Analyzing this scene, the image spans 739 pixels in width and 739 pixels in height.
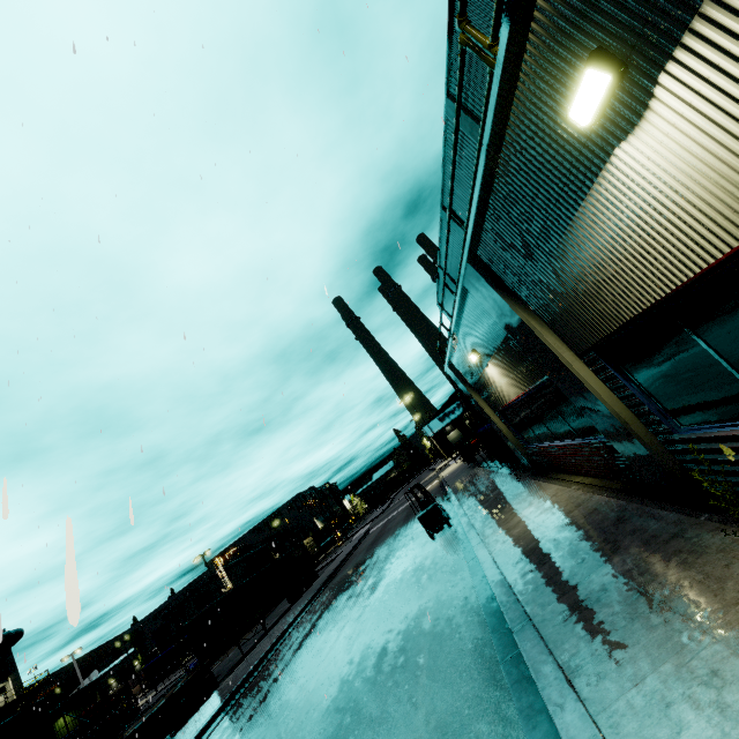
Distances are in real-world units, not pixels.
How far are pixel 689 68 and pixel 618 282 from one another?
2.10 metres

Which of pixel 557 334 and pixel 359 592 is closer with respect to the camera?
pixel 557 334

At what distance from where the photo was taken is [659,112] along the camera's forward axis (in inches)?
105

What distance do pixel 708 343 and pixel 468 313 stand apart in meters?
5.48

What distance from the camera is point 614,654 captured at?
147 inches

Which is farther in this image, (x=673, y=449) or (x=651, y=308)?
(x=673, y=449)

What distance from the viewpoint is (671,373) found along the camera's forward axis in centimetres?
451

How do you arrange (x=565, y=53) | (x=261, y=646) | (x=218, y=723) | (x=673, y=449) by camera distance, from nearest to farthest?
(x=565, y=53) → (x=673, y=449) → (x=218, y=723) → (x=261, y=646)

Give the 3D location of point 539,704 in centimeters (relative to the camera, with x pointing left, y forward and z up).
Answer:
(-188, 409, -371)

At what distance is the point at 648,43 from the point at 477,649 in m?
7.66

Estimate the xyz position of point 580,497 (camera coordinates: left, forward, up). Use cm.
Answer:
(-462, 811, -280)

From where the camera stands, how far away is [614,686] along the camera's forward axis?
3406 mm

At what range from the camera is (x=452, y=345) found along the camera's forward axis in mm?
11688

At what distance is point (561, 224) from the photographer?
4273 mm

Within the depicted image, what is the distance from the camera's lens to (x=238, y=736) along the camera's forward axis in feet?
34.0

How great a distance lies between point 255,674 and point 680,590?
17.9 m

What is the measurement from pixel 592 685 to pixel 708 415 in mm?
3265

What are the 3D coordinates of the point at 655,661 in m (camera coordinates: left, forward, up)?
(-2.60, 3.36, -2.65)

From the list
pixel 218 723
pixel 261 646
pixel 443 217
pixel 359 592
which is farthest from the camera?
pixel 443 217

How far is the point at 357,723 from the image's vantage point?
6.56 metres

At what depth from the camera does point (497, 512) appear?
38.5 ft

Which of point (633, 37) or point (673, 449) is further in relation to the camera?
point (673, 449)

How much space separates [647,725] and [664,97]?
15.5 ft
